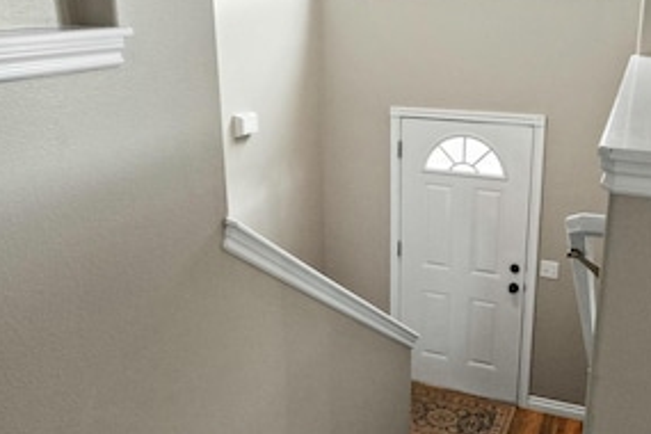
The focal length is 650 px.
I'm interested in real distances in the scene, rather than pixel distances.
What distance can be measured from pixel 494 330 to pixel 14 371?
374cm

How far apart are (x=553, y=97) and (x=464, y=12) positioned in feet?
2.55

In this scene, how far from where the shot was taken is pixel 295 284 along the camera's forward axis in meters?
2.29

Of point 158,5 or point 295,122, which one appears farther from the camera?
point 295,122

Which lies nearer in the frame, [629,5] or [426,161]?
[629,5]

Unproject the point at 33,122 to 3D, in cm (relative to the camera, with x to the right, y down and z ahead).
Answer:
(-57, -19, 135)

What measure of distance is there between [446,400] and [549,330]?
944mm

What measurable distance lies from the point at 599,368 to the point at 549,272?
3.30m

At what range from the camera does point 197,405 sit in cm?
193

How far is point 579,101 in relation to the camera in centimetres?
384

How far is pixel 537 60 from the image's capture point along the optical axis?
3.89 meters

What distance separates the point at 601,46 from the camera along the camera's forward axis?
370cm

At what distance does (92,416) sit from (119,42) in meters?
0.86

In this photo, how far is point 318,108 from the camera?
4631 millimetres

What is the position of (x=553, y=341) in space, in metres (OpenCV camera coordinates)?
(1.60, 0.86, 4.44)

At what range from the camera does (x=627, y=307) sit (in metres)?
1.09

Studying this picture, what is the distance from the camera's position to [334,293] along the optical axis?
100 inches

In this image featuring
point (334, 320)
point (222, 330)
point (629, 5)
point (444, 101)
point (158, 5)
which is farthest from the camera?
point (444, 101)

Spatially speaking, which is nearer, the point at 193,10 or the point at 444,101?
the point at 193,10

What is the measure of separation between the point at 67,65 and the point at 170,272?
1.99 ft

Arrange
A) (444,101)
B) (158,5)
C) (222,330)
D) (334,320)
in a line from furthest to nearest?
(444,101), (334,320), (222,330), (158,5)

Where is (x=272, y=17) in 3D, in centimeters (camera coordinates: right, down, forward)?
(-30, -122, 394)

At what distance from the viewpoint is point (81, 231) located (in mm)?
1494
